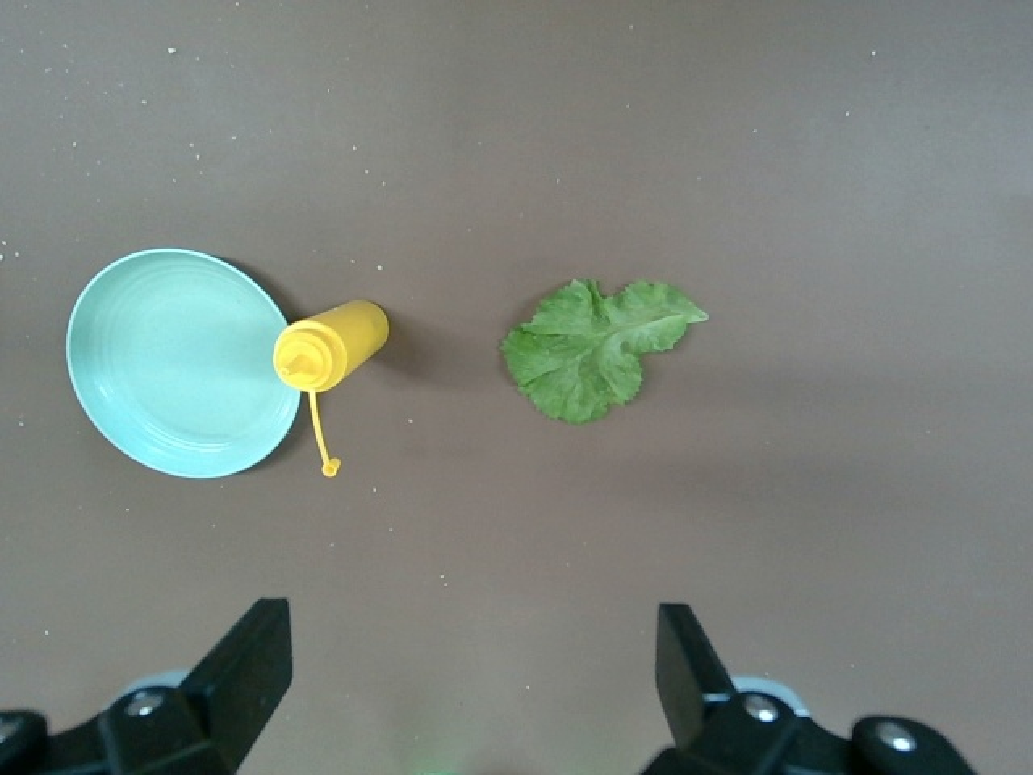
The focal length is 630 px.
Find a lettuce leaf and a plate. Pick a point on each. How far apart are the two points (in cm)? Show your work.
Lettuce leaf: at (572, 359), depth ≈ 53.4 cm
Plate: at (173, 331), depth ≈ 53.4 cm
Offset in the image plane ≈ 34.3 cm
Depth offset = 53.4 - 53.4 = 0.0 cm
Total distance = √(offset in the image plane² + depth offset²) = √(34.3² + 0.0²) = 34.3 cm
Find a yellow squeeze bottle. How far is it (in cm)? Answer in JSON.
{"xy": [320, 347], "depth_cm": 38.7}
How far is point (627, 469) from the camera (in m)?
0.57
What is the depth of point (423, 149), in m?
0.50
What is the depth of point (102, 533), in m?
0.59
